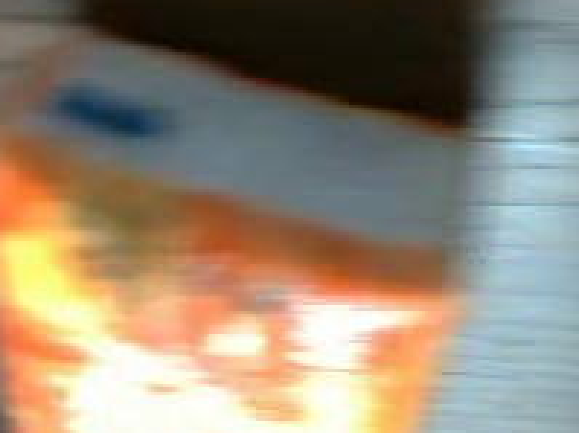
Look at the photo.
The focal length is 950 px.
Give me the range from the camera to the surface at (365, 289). 3.6 in
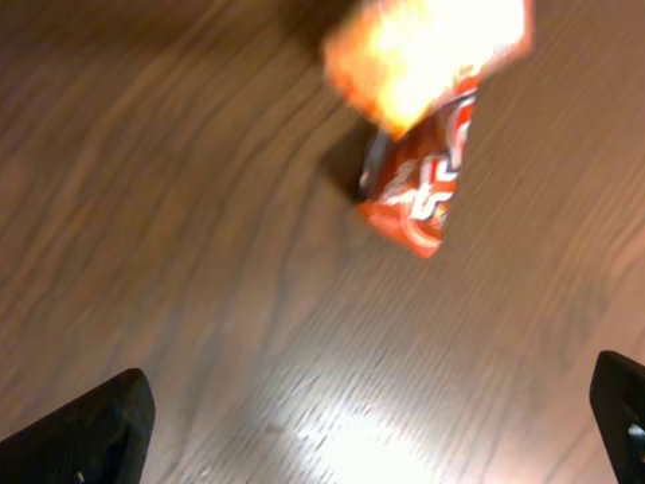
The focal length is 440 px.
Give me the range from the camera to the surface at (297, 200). 8.3 in
